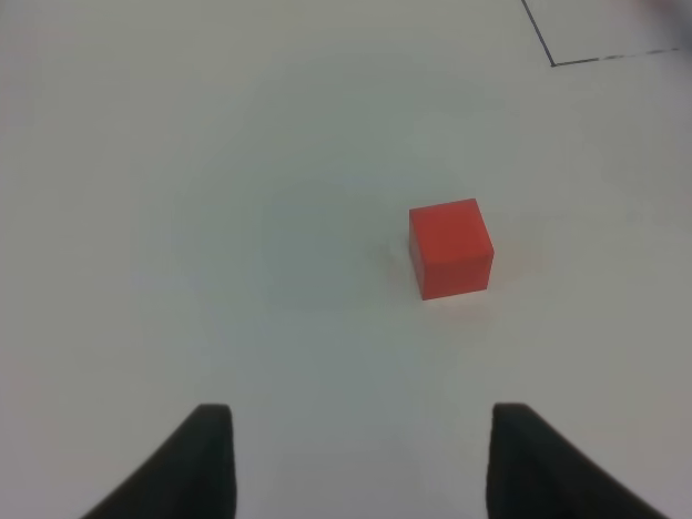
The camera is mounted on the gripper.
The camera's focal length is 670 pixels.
1. Which one is farther, camera-wise: the point at column 587, row 485 or the point at column 357, row 189? Answer in a sentence.
The point at column 357, row 189, it's more distant.
2. Work out how far the point at column 212, row 265 is from the camera's viewpoint. Answer in a sentence.
It's about 16.2 inches away.
3. Range to the point at column 643, row 304? Answer in a sentence.
It's about 15.1 inches away.
4. depth from camera for the point at column 295, row 284
Tell me briefly.
Roughly 15.8 inches.
5. For the log: distance between the point at column 212, row 265 and the point at column 643, row 304? Tell me briefly.
Somewhere around 10.0 inches.
6. Could you estimate how far the point at column 97, row 328 is from the camera? Tell me briefly.
Around 15.4 inches.
